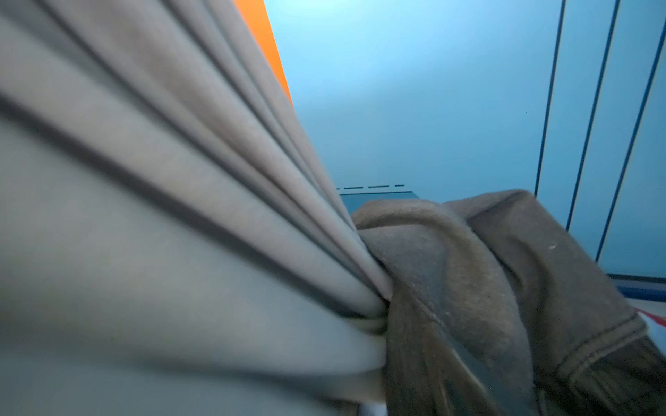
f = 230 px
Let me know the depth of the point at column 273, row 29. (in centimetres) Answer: 33.8 centimeters
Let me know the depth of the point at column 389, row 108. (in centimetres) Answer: 32.6 centimeters
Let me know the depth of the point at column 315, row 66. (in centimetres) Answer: 33.8 centimeters
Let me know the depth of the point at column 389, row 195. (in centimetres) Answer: 39.0 centimeters
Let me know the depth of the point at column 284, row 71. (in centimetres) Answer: 36.0 centimeters
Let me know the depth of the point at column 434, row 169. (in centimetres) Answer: 34.1 centimeters
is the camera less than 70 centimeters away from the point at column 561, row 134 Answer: Yes
